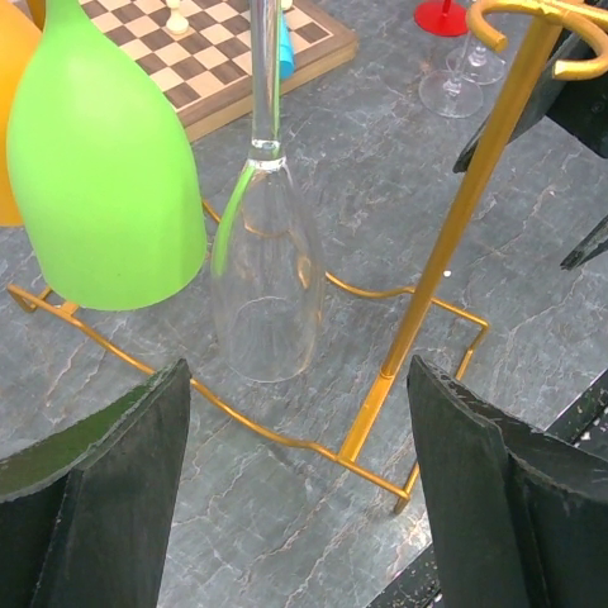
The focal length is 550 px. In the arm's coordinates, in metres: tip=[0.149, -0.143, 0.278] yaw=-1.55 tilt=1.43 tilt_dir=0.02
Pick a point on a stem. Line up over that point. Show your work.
Stem: pixel (264, 47)
Where the gripper would land: (288, 536)
Gap right in the picture ≈ -0.013 m
Gap up in the picture ≈ 0.088 m
Picture right, in the arm's axes = (cos(yaw), sin(yaw)) = (cos(-1.55), sin(-1.55)) = (0.021, -1.000)
Picture up, in the arm's axes = (-sin(yaw), cos(yaw)) = (1.000, 0.021)
Move = gap right * picture right + gap up * picture up = -0.013 * (0.021, -1.000) + 0.088 * (1.000, 0.021) = (0.088, 0.015) m
Goal = tip + move = (0.149, -0.143) + (0.088, 0.015) = (0.237, -0.128) m
Length of the move = sqrt(0.088^2 + 0.015^2) = 0.089 m
Lined up to begin with (within 0.02 m)? 0.089 >= 0.02, so no
